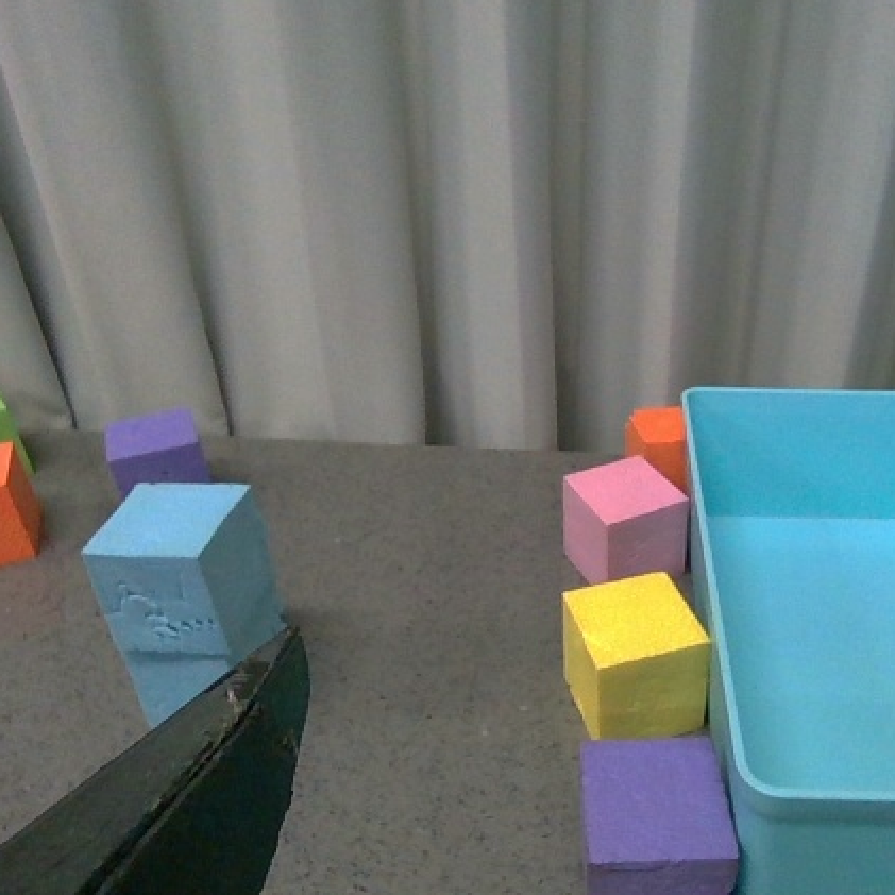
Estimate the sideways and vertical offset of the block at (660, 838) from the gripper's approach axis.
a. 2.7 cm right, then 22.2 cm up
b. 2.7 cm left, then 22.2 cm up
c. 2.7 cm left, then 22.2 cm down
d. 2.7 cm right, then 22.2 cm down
d
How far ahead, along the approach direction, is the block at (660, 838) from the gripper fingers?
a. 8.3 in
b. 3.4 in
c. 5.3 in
c
